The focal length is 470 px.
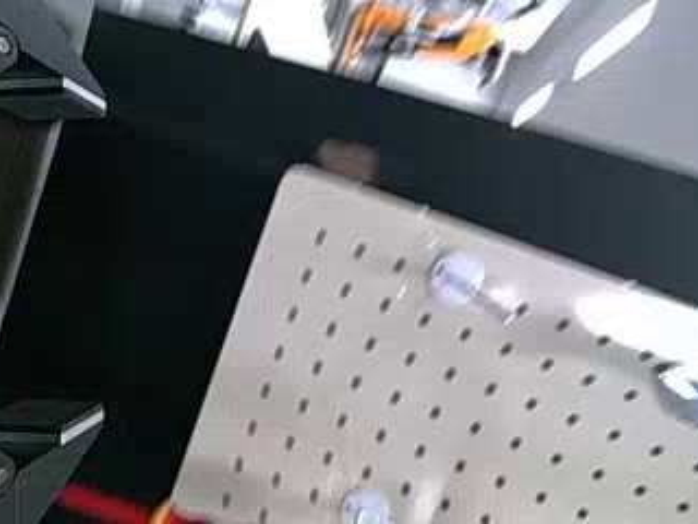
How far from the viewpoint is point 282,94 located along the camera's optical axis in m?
0.43

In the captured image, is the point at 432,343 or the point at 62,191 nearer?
the point at 432,343

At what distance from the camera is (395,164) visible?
1.385ft

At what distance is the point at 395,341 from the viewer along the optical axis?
330 mm

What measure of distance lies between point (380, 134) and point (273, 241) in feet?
0.52

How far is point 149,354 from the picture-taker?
0.46 meters

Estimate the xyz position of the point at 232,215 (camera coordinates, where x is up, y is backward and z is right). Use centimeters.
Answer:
(4.5, -44.5, -11.2)

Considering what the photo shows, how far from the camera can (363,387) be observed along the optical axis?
1.090 feet

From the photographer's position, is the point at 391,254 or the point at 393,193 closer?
the point at 391,254

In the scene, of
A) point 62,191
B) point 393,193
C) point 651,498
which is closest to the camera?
point 651,498

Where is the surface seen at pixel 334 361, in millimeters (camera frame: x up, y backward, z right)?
(-70, -333, -10)

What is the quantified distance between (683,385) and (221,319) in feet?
1.17

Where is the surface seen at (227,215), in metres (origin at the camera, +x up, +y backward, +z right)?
(0.045, -0.445, -0.116)

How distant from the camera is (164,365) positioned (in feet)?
1.50

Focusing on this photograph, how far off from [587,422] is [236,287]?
306 mm

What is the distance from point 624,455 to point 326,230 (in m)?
0.25

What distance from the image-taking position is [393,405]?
13.07 inches

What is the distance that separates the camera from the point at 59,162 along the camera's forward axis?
0.46 metres

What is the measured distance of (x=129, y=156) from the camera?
1.485 feet

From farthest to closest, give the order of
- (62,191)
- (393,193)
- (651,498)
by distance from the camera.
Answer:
(62,191)
(393,193)
(651,498)

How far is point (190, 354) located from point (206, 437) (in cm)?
13.3

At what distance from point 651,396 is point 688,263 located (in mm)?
132

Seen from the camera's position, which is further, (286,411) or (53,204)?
(53,204)
